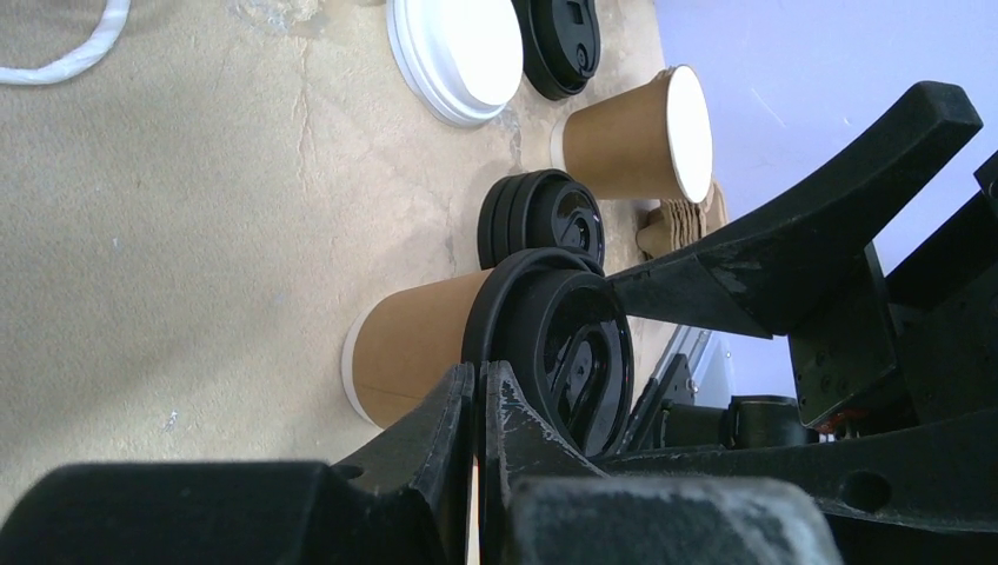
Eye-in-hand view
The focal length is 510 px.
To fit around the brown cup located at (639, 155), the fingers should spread 7.0 centimeters.
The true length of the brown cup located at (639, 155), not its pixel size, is 10.9 centimeters.
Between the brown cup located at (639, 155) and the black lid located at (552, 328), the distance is 19.1 centimeters.
